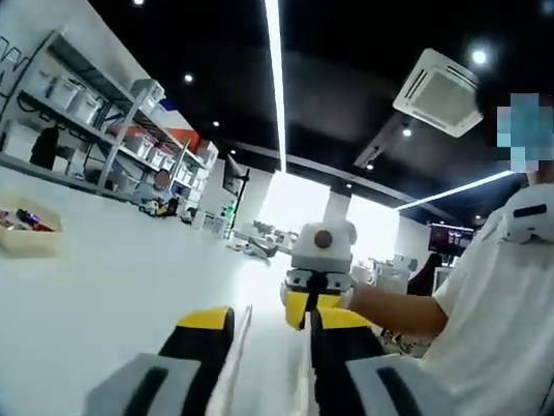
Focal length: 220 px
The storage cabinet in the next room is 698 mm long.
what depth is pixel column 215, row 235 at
Roughly 1.28 meters.

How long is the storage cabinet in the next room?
698 mm

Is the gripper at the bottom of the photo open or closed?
The gripper is open, with a gap between its two fingers.

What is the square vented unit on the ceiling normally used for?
Heating or cooling the room

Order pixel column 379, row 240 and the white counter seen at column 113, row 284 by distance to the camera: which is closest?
The white counter seen at column 113, row 284.

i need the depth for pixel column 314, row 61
Roughly 2.23 meters.

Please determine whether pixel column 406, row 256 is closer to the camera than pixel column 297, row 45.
No.

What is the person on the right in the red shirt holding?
The person's shirt is white, not red, and they are holding a white device with yellow and black parts.

